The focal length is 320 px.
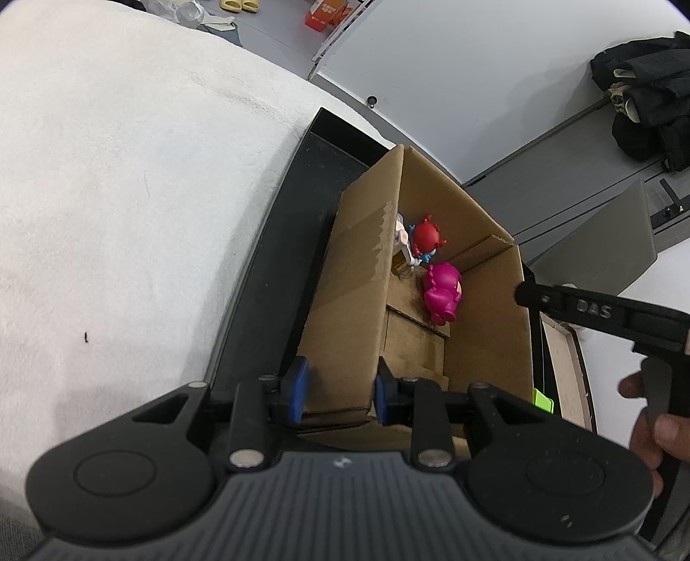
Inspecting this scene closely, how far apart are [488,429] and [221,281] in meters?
0.189

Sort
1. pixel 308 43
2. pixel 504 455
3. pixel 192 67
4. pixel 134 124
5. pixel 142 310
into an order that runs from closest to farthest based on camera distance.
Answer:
pixel 504 455, pixel 142 310, pixel 134 124, pixel 192 67, pixel 308 43

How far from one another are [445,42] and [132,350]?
1.361 meters

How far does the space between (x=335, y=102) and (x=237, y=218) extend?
0.240 metres

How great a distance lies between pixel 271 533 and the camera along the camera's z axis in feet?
0.131

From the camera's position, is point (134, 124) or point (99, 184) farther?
point (134, 124)

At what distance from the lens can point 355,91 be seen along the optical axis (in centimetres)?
119.9

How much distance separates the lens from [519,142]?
1235mm

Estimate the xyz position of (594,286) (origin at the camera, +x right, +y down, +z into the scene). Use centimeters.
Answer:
(69.7, -0.3, 67.7)

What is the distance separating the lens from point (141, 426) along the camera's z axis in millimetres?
62

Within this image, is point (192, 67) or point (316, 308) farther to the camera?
point (192, 67)

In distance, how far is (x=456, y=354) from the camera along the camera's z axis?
11.13 inches

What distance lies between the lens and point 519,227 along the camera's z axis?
1161 millimetres

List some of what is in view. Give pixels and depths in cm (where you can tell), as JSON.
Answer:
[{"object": "white bed cover", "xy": [129, 215], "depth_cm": 18.0}, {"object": "green block", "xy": [542, 399]}]

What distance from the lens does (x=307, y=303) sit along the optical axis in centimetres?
24.1

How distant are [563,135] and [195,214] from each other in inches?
60.71

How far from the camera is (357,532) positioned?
41 mm

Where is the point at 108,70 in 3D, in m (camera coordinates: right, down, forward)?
(-0.224, -0.209, 0.190)
